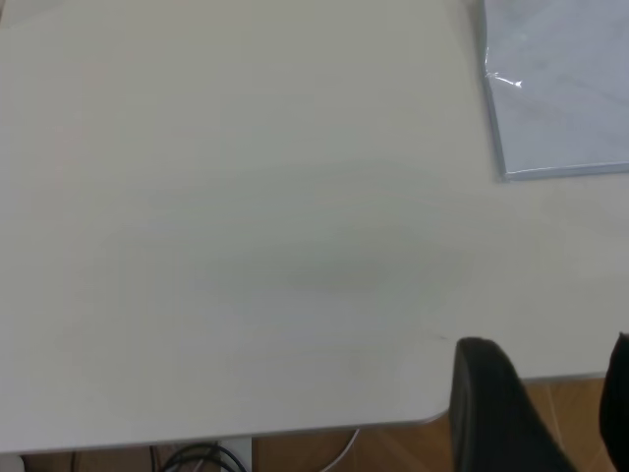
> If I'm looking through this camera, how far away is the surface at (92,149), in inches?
About 22.1 inches.
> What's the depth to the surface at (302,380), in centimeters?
About 46.5 centimeters.
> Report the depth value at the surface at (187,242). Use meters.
About 0.518 meters.
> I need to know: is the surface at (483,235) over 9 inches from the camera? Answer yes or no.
Yes.
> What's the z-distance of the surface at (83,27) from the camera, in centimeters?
About 62.4 centimeters.
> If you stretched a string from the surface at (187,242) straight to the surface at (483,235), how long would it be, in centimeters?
About 25.2 centimeters.
